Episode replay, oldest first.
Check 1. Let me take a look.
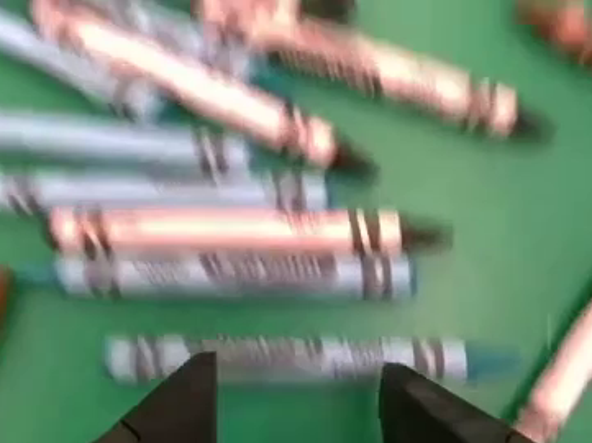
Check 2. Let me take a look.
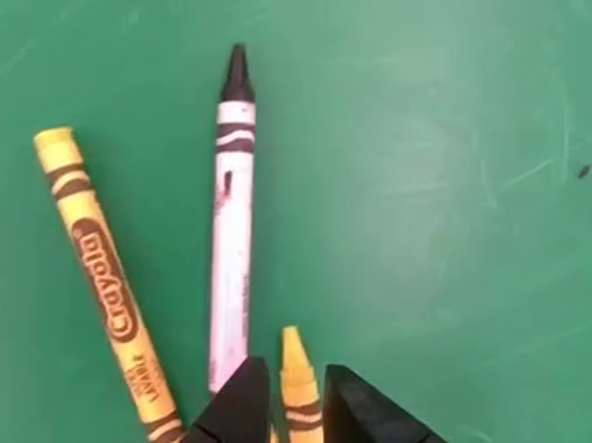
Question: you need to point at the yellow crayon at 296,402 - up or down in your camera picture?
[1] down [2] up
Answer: [1] down

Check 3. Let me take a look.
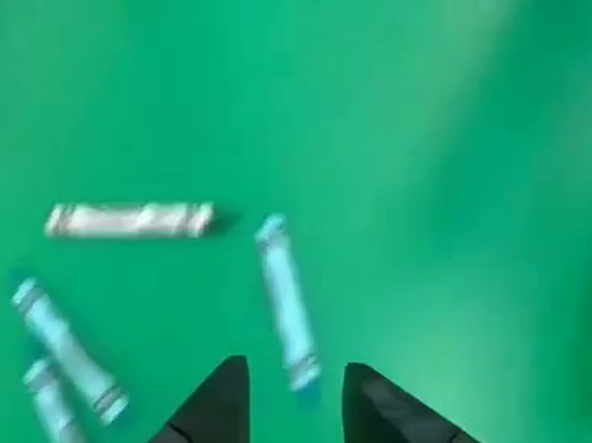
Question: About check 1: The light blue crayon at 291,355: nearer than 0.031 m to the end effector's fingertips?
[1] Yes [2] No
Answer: [1] Yes

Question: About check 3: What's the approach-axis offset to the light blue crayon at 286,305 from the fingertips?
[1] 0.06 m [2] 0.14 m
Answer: [2] 0.14 m

